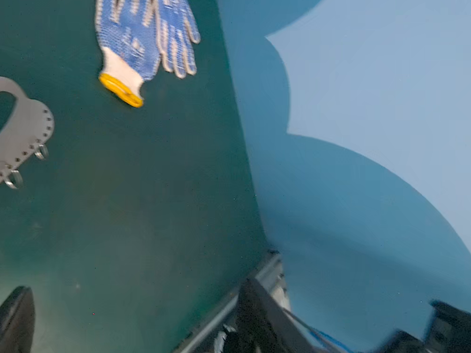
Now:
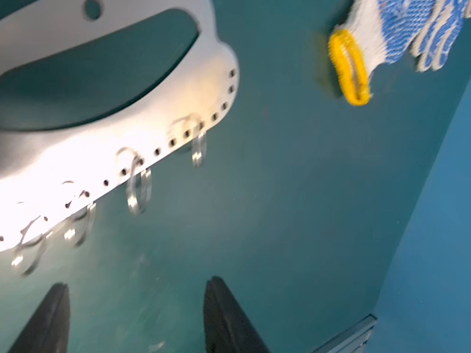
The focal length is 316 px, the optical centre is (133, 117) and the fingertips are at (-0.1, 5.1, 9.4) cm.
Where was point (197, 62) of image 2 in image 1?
[21, 111]
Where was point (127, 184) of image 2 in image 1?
[5, 180]
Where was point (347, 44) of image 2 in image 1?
[109, 78]
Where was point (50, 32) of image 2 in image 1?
out of view
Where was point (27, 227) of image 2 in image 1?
out of view
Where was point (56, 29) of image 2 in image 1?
out of view
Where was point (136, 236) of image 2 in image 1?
[26, 212]
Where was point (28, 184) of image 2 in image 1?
out of view
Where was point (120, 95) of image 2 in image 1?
out of view
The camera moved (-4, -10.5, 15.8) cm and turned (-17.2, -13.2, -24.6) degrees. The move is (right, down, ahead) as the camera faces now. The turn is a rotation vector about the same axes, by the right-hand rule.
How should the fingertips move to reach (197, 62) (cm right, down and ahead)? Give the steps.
In image 1: (21, 111)
Lens distortion: small
With the camera's turn undone = (21, 111) rotated by (17.2, 13.2, 24.6) degrees = (125, -15)
Shift in y = -15 − 62 = -77 px
Pixels from centre = -15 − 117 = -132 px
Depth = (focal length × move down − pixels from centre × move ahead) / shift = (316 × (-10.5) − (-132) × 15.8) / (-77) = (-3318 − (-2085.6)) / (-77) = -1232.4 / (-77) = 16.0 cm
Right of the camera ≈ 3.3 cm
Down from the camera ≈ -2.6 cm
From the fingertips = (right, down, depth) − fingertips = (3.3, -2.6, 16.0) − (-0.1, 5.1, 9.4) = (3.4, -7.7, 6.6) cm
Between the fingers? no
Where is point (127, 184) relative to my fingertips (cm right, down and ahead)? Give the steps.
In image 1: (5, 180)
Lens distortion: small
With the camera's turn undone = (5, 180) rotated by (17.2, 13.2, 24.6) degrees = (88, 45)
Shift in y = 45 − 184 = -139 px
Pixels from centre = 45 − 117 = -72 px
Depth = (focal length × move down − pixels from centre × move ahead) / shift = (316 × (-10.5) − (-72) × 15.8) / (-139) = (-3318 − (-1137.6)) / (-139) = -2180.4 / (-139) = 15.7 cm
Right of the camera ≈ -0.3 cm
Down from the camera ≈ 3.1 cm
From the fingertips = (right, down, depth) − fingertips = (-0.3, 3.1, 15.7) − (-0.1, 5.1, 9.4) = (-0.2, -2.0, 6.3) cm
Between the fingers? no
